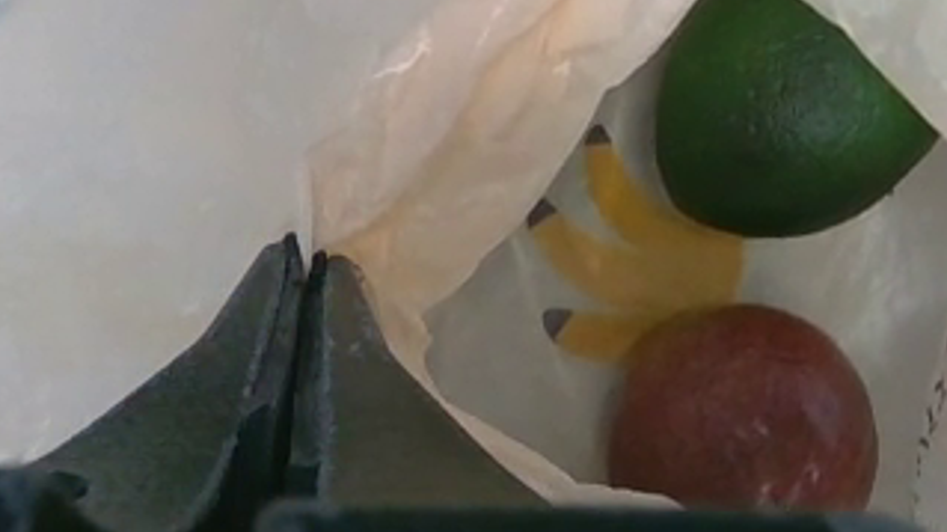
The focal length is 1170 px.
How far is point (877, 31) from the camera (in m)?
0.243
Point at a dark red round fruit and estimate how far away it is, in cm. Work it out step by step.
Pixel: (740, 405)
Edges: (622, 404), (872, 410)
Size in pixels = √((872 - 622)² + (410 - 404)²) = 250 px
Real size ≈ 5.3 cm
Distance from the camera = focal length · real size / size in pixels = 1170 · 5.3 / 250 = 24.8 cm
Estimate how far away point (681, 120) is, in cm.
25.3
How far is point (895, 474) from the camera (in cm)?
26.8
